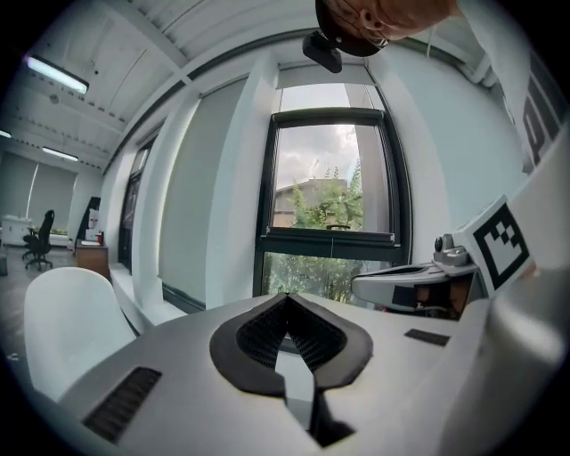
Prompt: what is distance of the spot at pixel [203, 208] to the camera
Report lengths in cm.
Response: 71.2

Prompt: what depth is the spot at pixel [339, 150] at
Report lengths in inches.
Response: 28.0

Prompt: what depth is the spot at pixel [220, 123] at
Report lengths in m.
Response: 0.770

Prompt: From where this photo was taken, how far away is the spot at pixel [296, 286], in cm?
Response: 77.5

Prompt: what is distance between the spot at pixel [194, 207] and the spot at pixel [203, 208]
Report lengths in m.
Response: 0.088

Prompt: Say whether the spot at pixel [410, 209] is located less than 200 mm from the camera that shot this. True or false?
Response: false

